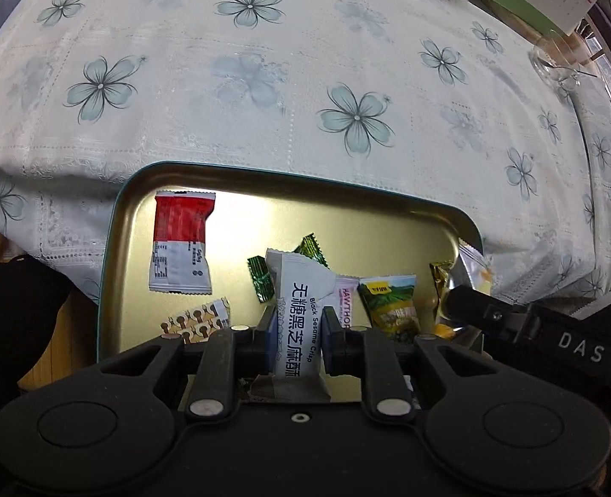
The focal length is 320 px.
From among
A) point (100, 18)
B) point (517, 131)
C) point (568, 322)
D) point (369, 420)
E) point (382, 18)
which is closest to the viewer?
point (369, 420)

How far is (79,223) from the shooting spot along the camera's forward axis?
10.18 inches

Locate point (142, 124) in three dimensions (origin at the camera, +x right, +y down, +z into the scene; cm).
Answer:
(-14.0, -10.5, 23.1)

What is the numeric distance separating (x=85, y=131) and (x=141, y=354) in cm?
23.9

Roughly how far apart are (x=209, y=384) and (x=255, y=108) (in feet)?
0.810

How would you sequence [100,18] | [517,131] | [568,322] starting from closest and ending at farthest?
[568,322]
[100,18]
[517,131]

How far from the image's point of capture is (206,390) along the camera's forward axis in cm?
6.7

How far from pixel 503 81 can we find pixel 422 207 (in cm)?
31.7

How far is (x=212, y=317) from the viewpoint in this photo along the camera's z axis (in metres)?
0.216

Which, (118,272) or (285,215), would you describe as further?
(285,215)

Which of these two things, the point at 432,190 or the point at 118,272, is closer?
the point at 118,272

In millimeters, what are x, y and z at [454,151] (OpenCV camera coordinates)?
(165, -106, 313)

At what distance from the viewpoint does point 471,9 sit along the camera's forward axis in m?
0.388

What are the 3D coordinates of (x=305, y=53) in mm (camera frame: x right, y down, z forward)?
(0, -199, 281)

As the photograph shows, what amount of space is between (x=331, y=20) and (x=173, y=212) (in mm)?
279

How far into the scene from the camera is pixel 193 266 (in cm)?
21.7

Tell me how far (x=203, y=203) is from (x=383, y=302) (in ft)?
0.516

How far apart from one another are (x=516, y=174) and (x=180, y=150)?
391 mm

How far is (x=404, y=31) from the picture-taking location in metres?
0.326

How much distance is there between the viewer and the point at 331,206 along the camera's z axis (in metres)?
0.258

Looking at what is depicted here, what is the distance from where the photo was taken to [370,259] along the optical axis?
0.263 m

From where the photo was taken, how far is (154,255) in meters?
0.214

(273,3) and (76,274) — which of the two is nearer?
(76,274)
